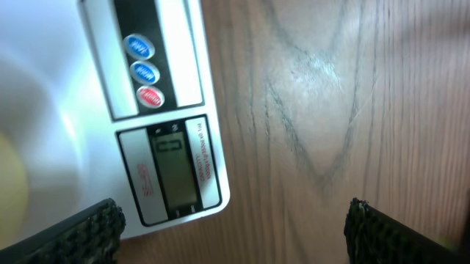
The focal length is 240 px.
So is the white scale at 110,55 left of the fingers, or right of them? Answer in JSON.
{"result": "left"}
Report the distance the white scale at 110,55 lies ahead of the fingertips along the gripper's heading. Give it in centimeters. Answer in JSON.
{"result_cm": 7}
